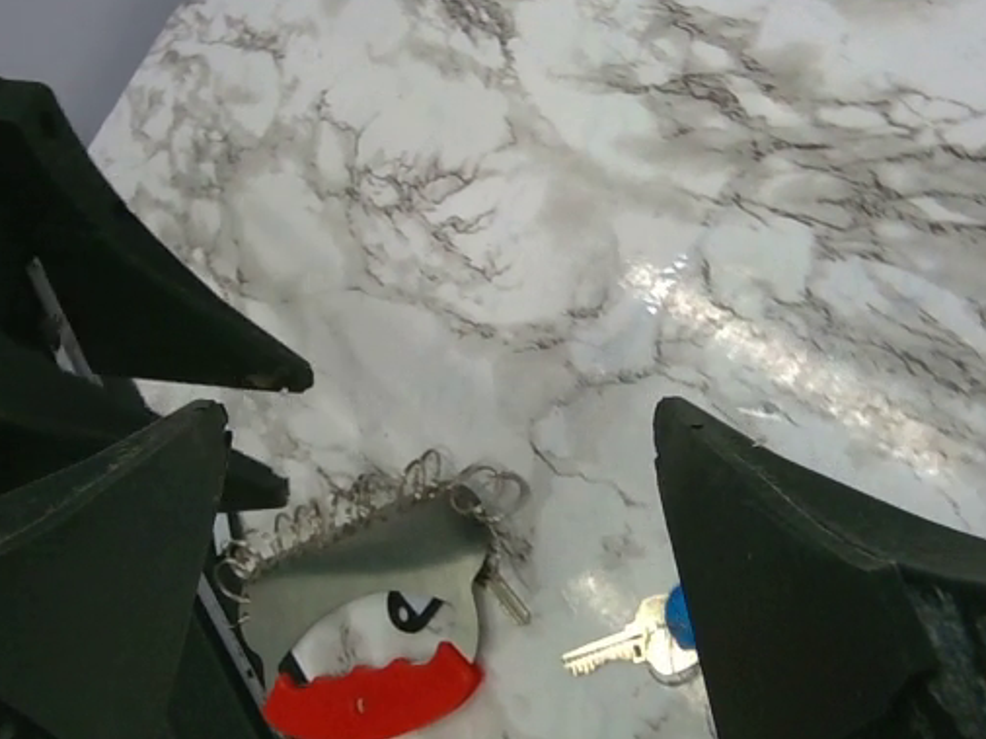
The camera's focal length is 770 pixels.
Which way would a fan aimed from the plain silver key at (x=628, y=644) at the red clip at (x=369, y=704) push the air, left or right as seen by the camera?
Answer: left
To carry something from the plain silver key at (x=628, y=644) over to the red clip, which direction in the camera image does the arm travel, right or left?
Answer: left
